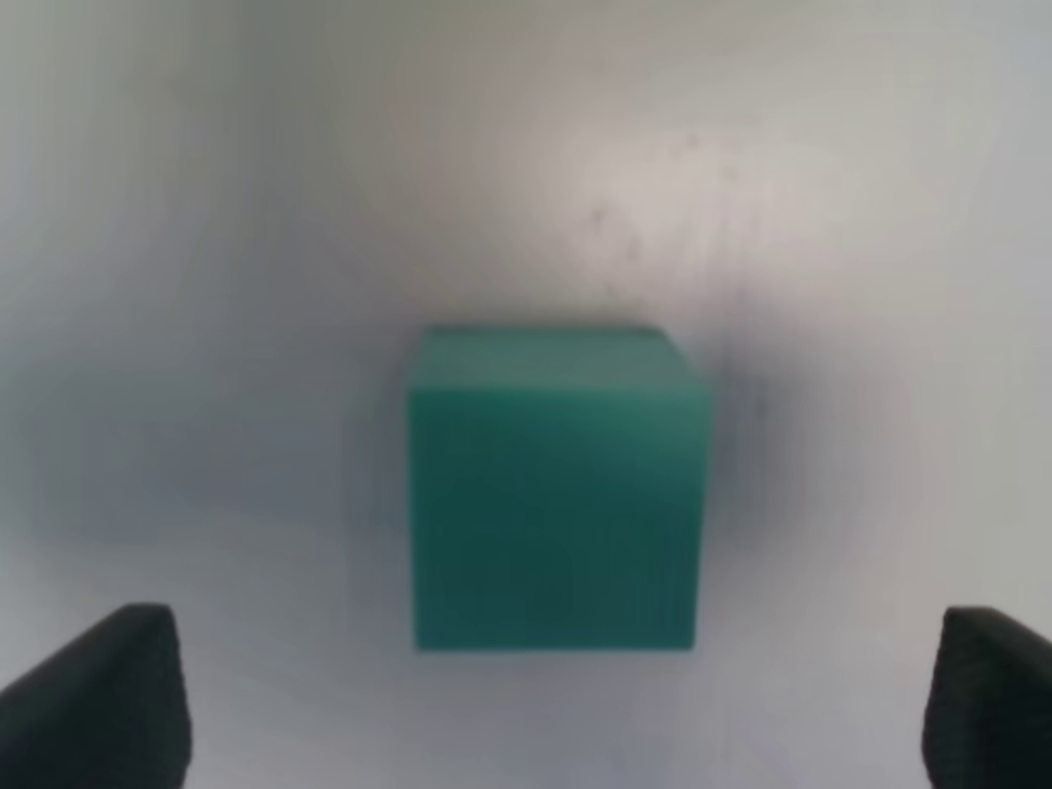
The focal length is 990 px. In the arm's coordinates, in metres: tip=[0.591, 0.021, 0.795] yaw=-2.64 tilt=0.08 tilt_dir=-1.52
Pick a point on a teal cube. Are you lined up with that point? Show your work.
Teal cube: at (561, 439)
Going straight down, the gripper lands at: (556, 587)
Error right in the image: about 0.000 m
Error up in the image: about 0.021 m
Image right, in the arm's axes = (cos(yaw), sin(yaw)) = (cos(-2.64), sin(-2.64)) = (-0.877, -0.481)
Image up, in the arm's axes = (-sin(yaw), cos(yaw)) = (0.481, -0.877)
Move = error right * image right + error up * image up = 0.000 * (-0.877, -0.481) + 0.021 * (0.481, -0.877) = (0.010, -0.018) m
Goal = tip + move = (0.591, 0.021) + (0.010, -0.018) = (0.601, 0.003) m
Length of the move = sqrt(0.010^2 + (-0.018)^2) = 0.021 m
Lined up (within 0.02 m)? 0.021 >= 0.02, so no
